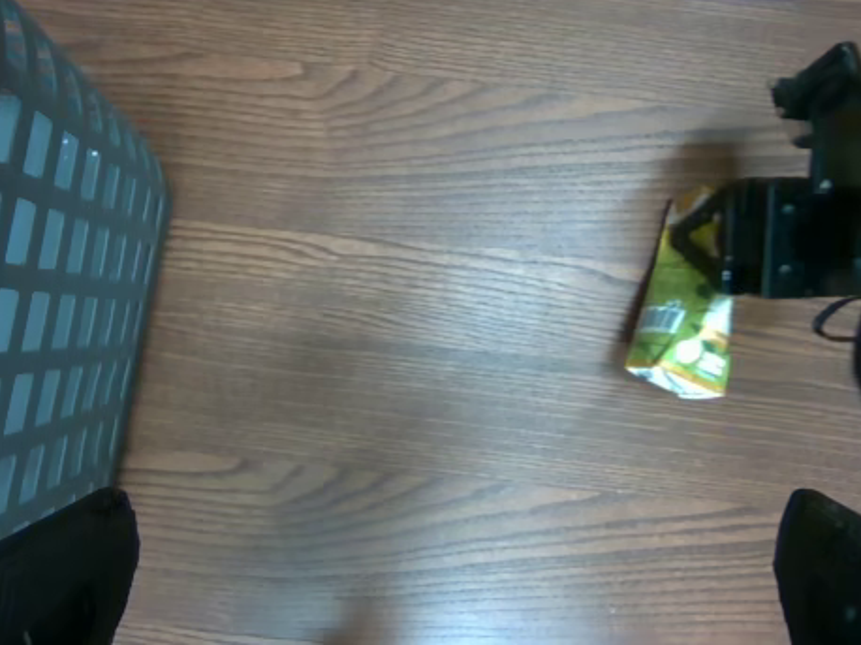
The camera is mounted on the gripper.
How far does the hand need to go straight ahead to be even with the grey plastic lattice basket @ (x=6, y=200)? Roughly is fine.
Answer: The forward distance from the fingertips along the tool axis to the grey plastic lattice basket @ (x=6, y=200) is 15 centimeters.
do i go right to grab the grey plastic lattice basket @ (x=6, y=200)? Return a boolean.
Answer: False
